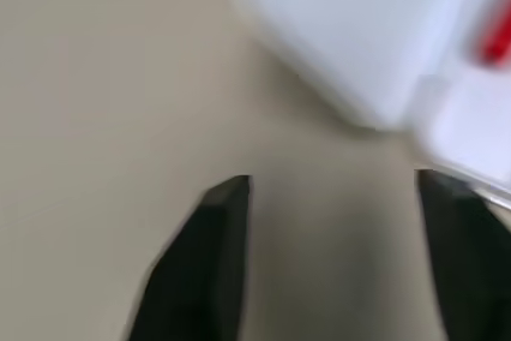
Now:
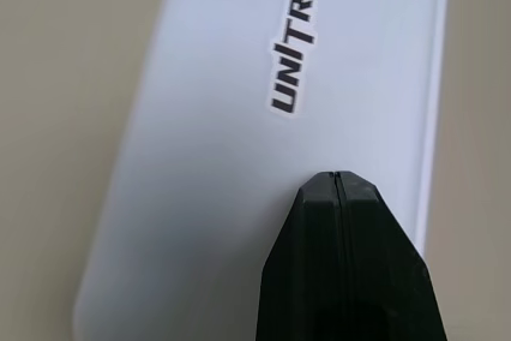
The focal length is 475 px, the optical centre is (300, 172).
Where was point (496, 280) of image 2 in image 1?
out of view
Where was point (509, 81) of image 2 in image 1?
out of view
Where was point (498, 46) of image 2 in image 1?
out of view
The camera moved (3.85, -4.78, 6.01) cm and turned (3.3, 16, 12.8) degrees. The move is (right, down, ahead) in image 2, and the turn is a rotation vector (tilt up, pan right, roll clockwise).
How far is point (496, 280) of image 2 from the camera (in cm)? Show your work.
In image 1: out of view, so can't triangulate
Depth ≈ 15.0 cm
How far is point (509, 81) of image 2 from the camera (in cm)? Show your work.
In image 1: out of view, so can't triangulate
Depth ≈ 17.1 cm
